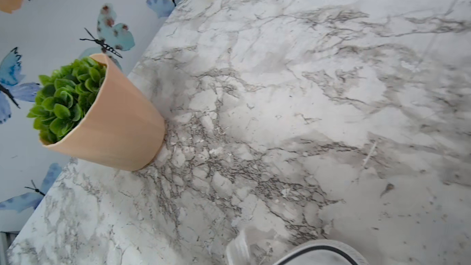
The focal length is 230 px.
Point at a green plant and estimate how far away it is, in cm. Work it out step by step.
Location: (67, 94)
Endpoints: (40, 138), (82, 58)
Apparent span = √((82 - 40)² + (138 - 58)²) = 90 px
True span ≈ 11.6 cm
Distance = focal length · true span / apparent span = 230 · 11.6 / 90 = 29.6 cm
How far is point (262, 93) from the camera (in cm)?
32.0
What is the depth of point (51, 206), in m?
0.471
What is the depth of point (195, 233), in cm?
28.7
